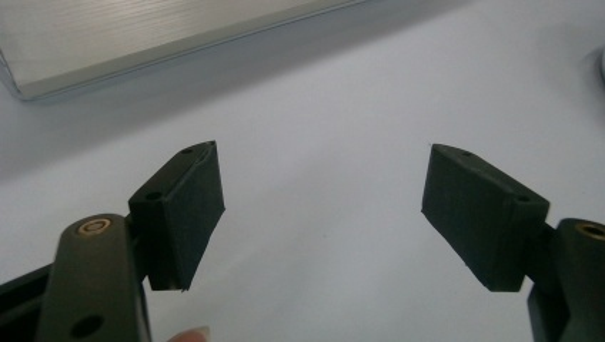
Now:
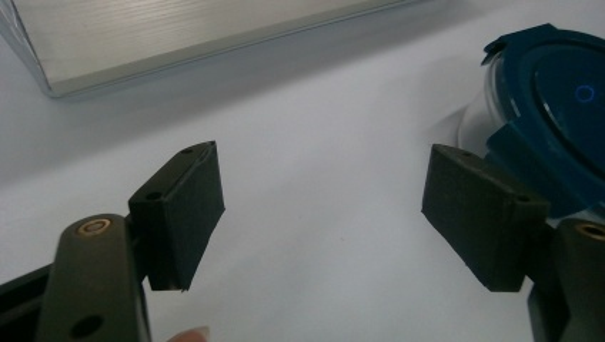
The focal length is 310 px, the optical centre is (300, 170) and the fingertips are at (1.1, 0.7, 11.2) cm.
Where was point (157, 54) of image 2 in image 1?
[132, 53]
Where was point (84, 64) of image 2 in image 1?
[55, 65]
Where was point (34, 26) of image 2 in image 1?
[3, 27]
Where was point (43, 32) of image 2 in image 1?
[11, 33]
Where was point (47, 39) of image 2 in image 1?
[16, 40]
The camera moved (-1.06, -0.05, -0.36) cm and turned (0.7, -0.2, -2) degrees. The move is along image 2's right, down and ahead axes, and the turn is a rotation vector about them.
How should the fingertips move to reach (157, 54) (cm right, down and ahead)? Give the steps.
Match in image 1: (132, 53)
Lens distortion: small
Without the rotation = (132, 53) rotated by (-0.7, 0.2, 2) degrees = (138, 52)
Disparity in x = 138 - 157 = -19 px
Pixels from centre = 138 - 300 = -162 px
Depth = (focal length * move right - pixels from centre * move ahead) / disparity = (310 * (-1.06) - (-162) * (-0.36)) / (-19) = (-328.6 - 58.32) / (-19) = -386.92 / (-19) = 20.4 cm
Right of the camera = (x - centre x) * depth / focal length = (157 - 300) * 20.4 / 310 = -9.4 cm
Down from the camera = (y - centre y) * depth / focal length = (54 - 170) * 20.4 / 310 = -7.6 cm
Offset = (right, down, depth) - fingertips = (-9.4, -7.6, 20.4) - (1.1, 0.7, 11.2) = (-10.5, -8.3, 9.2) cm
Would the fingertips close on that exact spot? no
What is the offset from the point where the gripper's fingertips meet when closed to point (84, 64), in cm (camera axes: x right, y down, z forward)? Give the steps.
Match in image 1: (55, 65)
Lens distortion: small
Without the rotation = (55, 65) rotated by (-0.7, 0.2, 2) degrees = (61, 61)
Disparity in x = 61 - 84 = -23 px
Pixels from centre = 61 - 300 = -239 px
Depth = (focal length * move right - pixels from centre * move ahead) / disparity = (310 * (-1.06) - (-239) * (-0.36)) / (-23) = (-328.6 - 86.04) / (-23) = -414.64 / (-23) = 18.0 cm
Right of the camera: about -12.7 cm
Down from the camera: about -6.2 cm
Offset = (right, down, depth) - fingertips = (-12.7, -6.2, 18.0) - (1.1, 0.7, 11.2) = (-13.8, -6.9, 6.8) cm
Would the fingertips close on that exact spot? no
